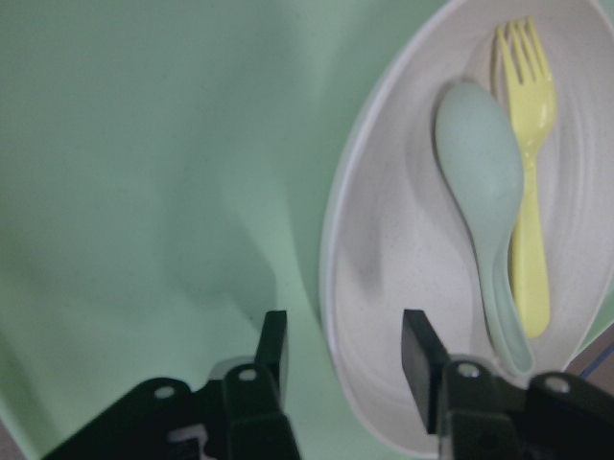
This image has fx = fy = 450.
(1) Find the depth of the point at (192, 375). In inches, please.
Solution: 6.0
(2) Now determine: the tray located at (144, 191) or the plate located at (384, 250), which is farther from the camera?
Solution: plate
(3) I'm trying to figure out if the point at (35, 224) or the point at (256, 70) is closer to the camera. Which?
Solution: point at (35, 224)
